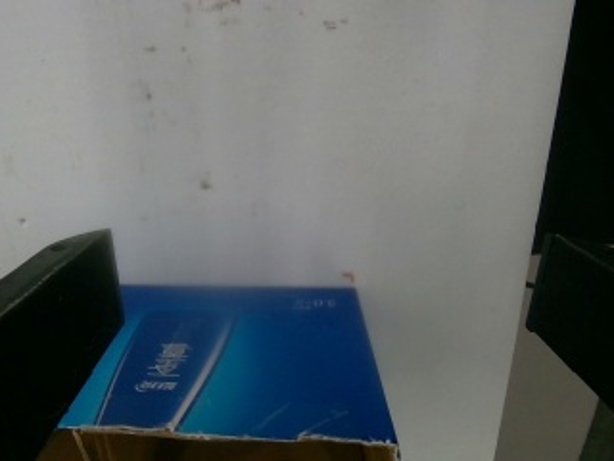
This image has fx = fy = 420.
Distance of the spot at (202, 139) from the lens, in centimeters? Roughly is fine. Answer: Roughly 31 centimeters.
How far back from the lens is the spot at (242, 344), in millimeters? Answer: Roughly 264 millimeters.
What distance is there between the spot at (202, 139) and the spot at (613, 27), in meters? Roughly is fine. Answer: Roughly 0.30 meters.
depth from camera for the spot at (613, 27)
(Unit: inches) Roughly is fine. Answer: Roughly 12 inches.
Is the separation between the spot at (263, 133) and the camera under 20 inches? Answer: Yes.
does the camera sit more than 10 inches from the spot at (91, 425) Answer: No.
